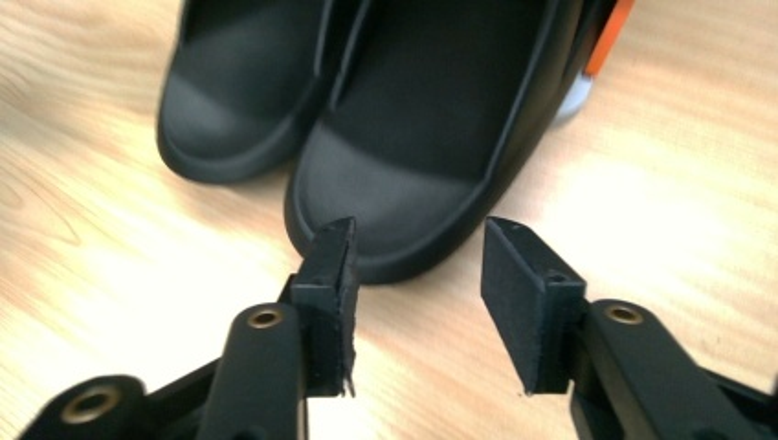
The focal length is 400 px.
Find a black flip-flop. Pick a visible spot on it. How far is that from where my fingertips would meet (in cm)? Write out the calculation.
Where the fingertips would meet: at (419, 250), depth: about 11.2 cm
Black flip-flop: at (261, 46), depth: about 19.9 cm
Forward = object depth - fingertip depth = 19.9 - 11.2 = 8.7 cm
Right of the fingertips: about -7.2 cm
Down from the fingertips: about -9.6 cm
Distance = sqrt(forward^2 + right^2 + down^2) = sqrt(8.7^2 + (-7.2)^2 + (-9.6)^2) = 14.8 cm
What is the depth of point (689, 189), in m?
0.20
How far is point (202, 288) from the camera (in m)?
0.20
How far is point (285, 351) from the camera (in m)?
0.06
